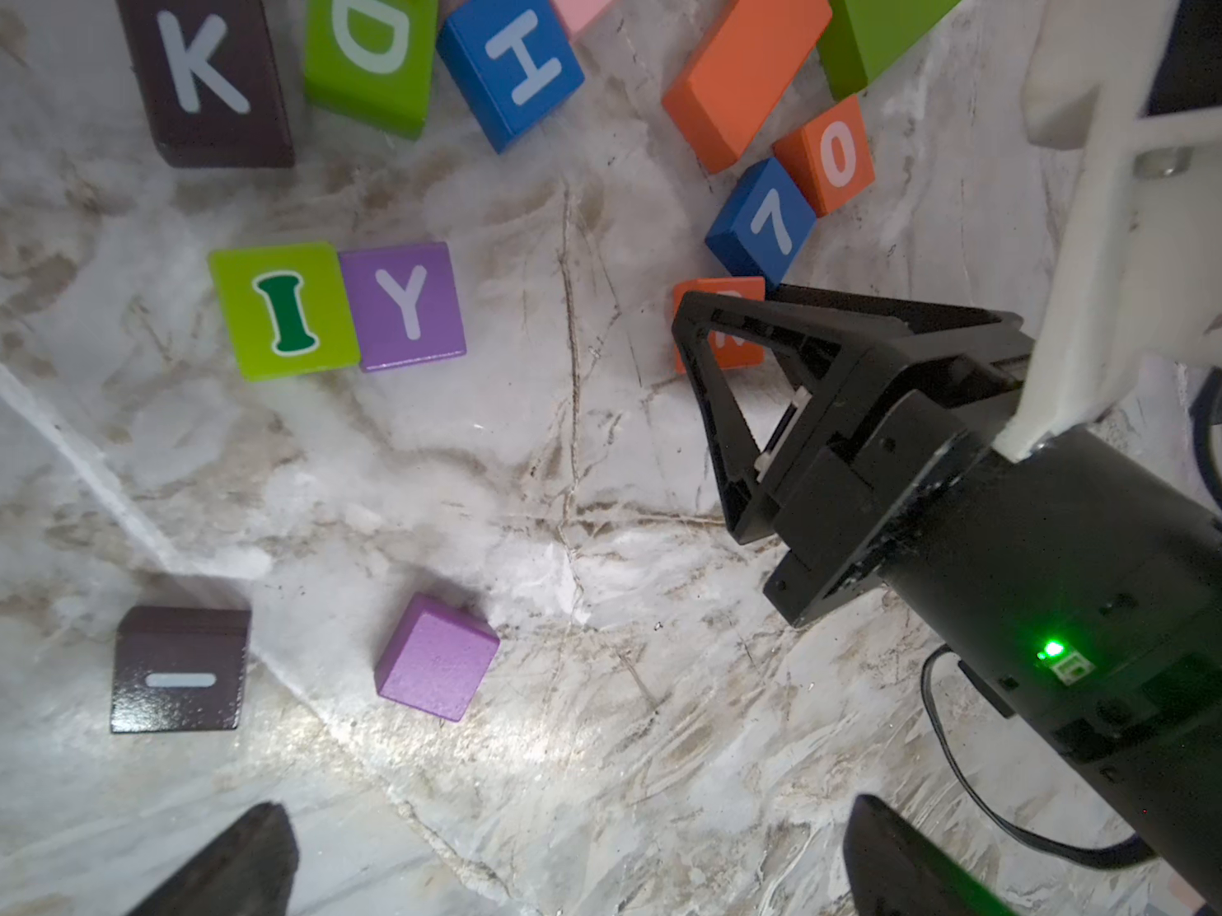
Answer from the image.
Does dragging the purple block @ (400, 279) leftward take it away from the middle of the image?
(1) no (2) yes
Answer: (2)
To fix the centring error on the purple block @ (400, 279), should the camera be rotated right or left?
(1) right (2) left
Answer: (2)
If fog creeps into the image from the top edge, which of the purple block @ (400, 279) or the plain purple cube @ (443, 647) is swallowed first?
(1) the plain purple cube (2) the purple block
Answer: (2)
